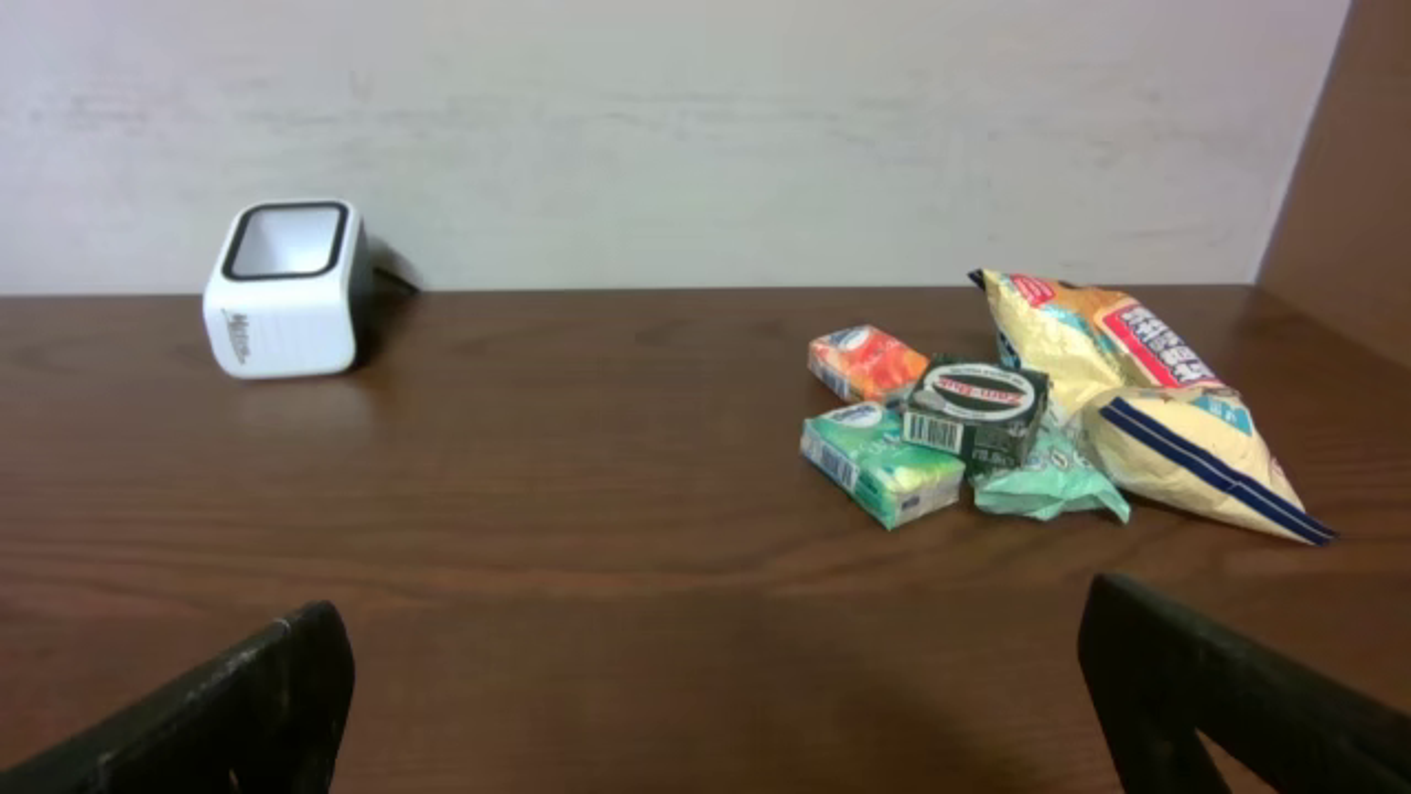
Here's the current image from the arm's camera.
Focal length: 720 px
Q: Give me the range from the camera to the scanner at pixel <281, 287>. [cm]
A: roughly 43.7 cm
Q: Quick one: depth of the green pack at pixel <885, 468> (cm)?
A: roughly 36.0 cm
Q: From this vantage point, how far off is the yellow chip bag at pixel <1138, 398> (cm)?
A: roughly 34.6 cm
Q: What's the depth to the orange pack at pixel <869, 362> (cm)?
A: roughly 45.3 cm
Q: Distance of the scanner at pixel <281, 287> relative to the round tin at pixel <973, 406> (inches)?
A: roughly 16.1 in
